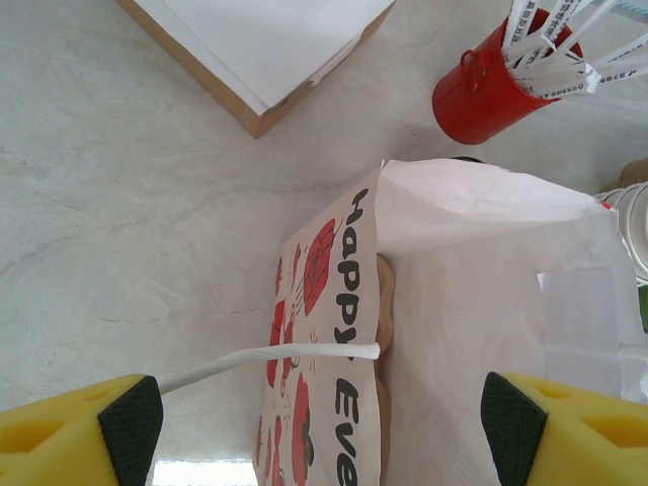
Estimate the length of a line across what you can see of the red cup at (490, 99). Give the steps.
Physical span: about 8.5 cm
Endpoints: (462, 57), (508, 126)
Apparent span = sqrt((508 - 462)^2 + (126 - 57)^2) = 83 px
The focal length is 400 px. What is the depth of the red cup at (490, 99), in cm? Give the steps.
Distance from the camera = focal length * physical span / apparent span = 400 * 8.5 / 83 = 41.0 cm
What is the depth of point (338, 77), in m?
0.435
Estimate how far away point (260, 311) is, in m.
0.383
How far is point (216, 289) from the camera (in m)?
0.374
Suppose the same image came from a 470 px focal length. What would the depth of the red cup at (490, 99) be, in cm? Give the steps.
Distance from the camera = focal length * physical span / apparent span = 470 * 8.5 / 83 = 48.1 cm
